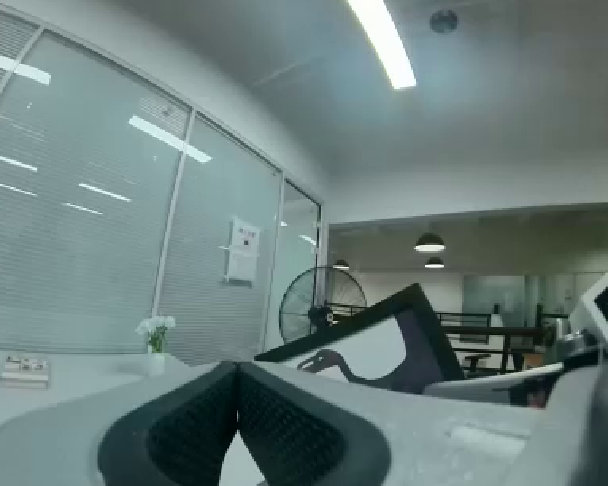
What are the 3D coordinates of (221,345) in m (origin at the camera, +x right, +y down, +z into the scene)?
(-0.569, 0.753, 1.578)

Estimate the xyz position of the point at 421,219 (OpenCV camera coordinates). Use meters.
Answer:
(1.371, -0.263, 2.807)

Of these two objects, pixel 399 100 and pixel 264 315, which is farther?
pixel 399 100

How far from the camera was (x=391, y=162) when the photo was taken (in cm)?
306.2

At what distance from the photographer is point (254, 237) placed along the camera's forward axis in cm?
194.4

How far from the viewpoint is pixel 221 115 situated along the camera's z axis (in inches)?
65.81

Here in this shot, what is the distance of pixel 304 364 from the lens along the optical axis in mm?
231

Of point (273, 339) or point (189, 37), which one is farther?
point (273, 339)

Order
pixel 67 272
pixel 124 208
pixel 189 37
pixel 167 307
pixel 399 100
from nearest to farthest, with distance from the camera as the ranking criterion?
pixel 67 272 → pixel 124 208 → pixel 167 307 → pixel 189 37 → pixel 399 100

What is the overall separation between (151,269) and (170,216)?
0.336 metres

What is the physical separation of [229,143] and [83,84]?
1105mm

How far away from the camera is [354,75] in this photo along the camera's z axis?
6.842 feet

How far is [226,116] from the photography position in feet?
5.631

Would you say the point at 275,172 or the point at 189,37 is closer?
the point at 189,37

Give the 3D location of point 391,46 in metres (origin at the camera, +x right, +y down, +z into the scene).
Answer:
(0.710, -1.387, 1.492)

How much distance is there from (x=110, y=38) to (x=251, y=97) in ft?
4.303

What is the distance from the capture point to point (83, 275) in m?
0.812

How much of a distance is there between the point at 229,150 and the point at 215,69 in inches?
28.76

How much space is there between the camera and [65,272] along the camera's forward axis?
0.739 meters

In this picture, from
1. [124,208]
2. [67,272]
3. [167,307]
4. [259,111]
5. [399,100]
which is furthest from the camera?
[399,100]

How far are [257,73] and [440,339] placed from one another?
2.502 metres

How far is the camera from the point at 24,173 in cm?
56.8

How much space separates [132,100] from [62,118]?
0.437 meters
